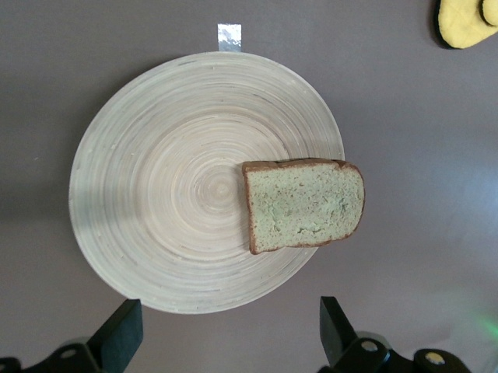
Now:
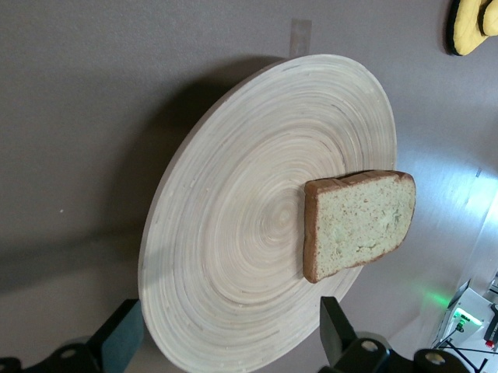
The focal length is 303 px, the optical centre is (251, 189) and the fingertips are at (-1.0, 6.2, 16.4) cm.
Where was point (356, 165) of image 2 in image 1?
[300, 152]
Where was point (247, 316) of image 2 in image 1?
[185, 268]
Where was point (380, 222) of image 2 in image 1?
[322, 208]
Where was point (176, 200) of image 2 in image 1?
[97, 156]
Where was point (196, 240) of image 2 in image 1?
[127, 192]
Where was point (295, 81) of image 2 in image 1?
[199, 74]
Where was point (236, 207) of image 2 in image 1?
[167, 173]
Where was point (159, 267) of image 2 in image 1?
[88, 203]
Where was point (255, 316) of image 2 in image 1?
[195, 271]
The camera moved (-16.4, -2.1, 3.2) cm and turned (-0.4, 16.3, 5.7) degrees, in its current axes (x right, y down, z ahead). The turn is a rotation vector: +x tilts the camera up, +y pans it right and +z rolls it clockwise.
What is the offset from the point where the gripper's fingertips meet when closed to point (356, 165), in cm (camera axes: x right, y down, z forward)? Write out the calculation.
Match in image 1: (300, 152)
Lens distortion: small
With the camera's turn undone = (300, 152) rotated by (0.4, -16.3, -5.7) degrees = (209, 150)
Parallax in x = 209 - 356 = -147 px
Pixels from centre = 209 - 251 = -42 px
Depth = (focal length * move right - pixels from centre * move ahead) / parallax = (303 * (-16.4) - (-42) * 3.2) / (-147) = (-4969.2 - (-134.4)) / (-147) = -4834.8 / (-147) = 32.9 cm
Right of the camera = (x - centre x) * depth / focal length = (356 - 251) * 32.9 / 303 = 11.4 cm
Down from the camera = (y - centre y) * depth / focal length = (165 - 189) * 32.9 / 303 = -2.6 cm
Offset = (right, down, depth) - fingertips = (11.4, -2.6, 32.9) - (-1.0, 6.2, 16.4) = (12.4, -8.8, 16.5) cm
Between the fingers? no
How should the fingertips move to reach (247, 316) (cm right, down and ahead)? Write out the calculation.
Match in image 1: (185, 268)
Lens distortion: small
With the camera's turn undone = (185, 268) rotated by (0.4, -16.3, -5.7) degrees = (96, 286)
Parallax in x = 96 - 247 = -151 px
Pixels from centre = 96 - 251 = -155 px
Depth = (focal length * move right - pixels from centre * move ahead) / parallax = (303 * (-16.4) - (-155) * 3.2) / (-151) = (-4969.2 - (-496)) / (-151) = -4473.2 / (-151) = 29.6 cm
Right of the camera = (x - centre x) * depth / focal length = (247 - 251) * 29.6 / 303 = -0.4 cm
Down from the camera = (y - centre y) * depth / focal length = (316 - 189) * 29.6 / 303 = 12.4 cm
Offset = (right, down, depth) - fingertips = (-0.4, 12.4, 29.6) - (-1.0, 6.2, 16.4) = (0.6, 6.2, 13.2) cm
Between the fingers? no
